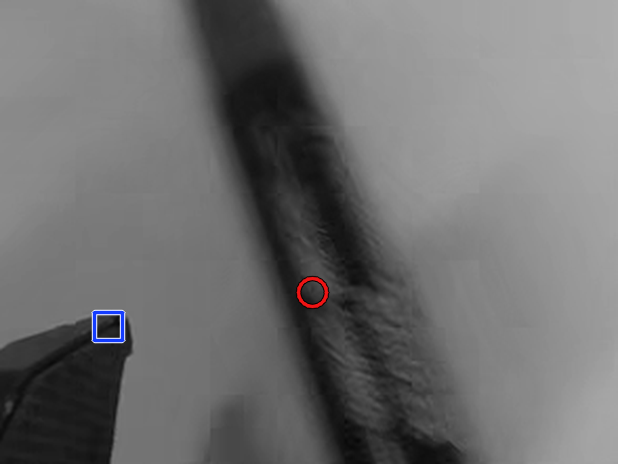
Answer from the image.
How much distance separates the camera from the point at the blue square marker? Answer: It's 96 millimeters away.
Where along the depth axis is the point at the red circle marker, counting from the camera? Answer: I'd say 114 millimeters.
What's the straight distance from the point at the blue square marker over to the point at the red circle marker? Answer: Roughly 30 millimeters.
